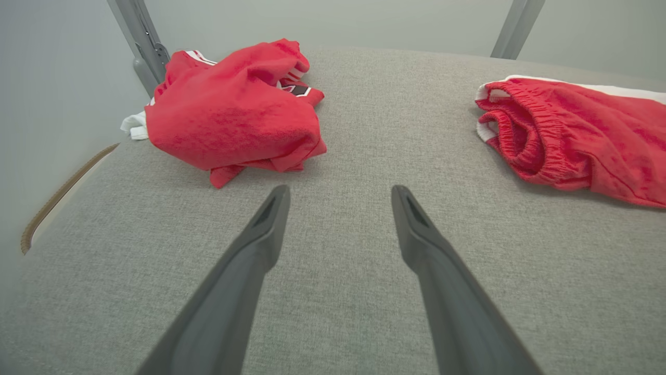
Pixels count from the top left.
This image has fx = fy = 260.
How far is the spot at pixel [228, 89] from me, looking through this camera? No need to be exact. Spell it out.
Seventeen centimetres
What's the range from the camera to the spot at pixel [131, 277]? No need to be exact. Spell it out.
Eighteen centimetres
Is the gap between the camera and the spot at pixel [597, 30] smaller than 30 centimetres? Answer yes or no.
No
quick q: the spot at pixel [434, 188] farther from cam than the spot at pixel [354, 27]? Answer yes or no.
No
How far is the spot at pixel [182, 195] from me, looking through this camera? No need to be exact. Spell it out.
Twenty-two centimetres
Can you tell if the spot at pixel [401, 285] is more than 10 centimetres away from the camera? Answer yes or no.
Yes
